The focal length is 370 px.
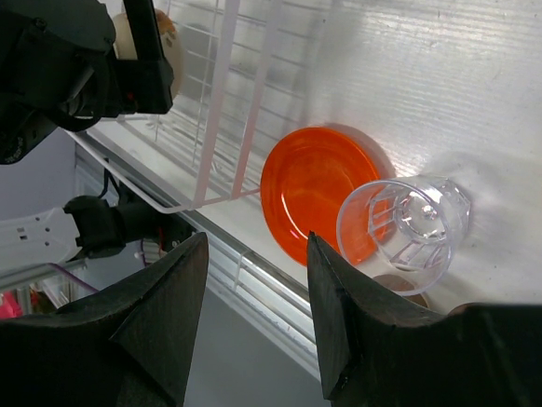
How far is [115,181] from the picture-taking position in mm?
665

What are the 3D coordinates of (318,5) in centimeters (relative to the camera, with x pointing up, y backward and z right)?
(19.4, -35.2, 4.6)

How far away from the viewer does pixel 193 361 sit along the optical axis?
0.63m

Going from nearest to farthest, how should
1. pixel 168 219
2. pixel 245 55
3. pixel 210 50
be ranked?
pixel 245 55, pixel 210 50, pixel 168 219

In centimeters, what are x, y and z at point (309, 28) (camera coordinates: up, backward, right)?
(17.6, -36.3, 3.9)

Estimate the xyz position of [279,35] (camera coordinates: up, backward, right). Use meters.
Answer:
(0.180, -0.387, 0.009)

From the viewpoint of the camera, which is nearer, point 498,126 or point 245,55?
point 498,126

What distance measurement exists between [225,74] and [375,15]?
0.14 metres

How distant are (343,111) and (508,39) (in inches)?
5.64

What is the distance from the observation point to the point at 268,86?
0.41 metres

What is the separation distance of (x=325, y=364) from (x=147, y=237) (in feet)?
1.81

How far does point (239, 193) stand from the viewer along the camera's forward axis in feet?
1.36

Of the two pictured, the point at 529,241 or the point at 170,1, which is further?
the point at 170,1

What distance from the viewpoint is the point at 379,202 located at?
0.31m

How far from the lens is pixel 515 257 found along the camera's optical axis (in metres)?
0.29

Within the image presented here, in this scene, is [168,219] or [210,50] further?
[168,219]

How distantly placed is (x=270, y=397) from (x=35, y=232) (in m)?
0.38

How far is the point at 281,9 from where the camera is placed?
0.38m

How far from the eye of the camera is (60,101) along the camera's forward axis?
20.7 centimetres

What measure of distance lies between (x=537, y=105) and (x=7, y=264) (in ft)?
1.77

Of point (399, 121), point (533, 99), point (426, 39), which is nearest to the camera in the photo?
point (533, 99)

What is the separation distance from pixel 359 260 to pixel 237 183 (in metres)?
0.15

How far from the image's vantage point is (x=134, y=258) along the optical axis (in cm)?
69.6
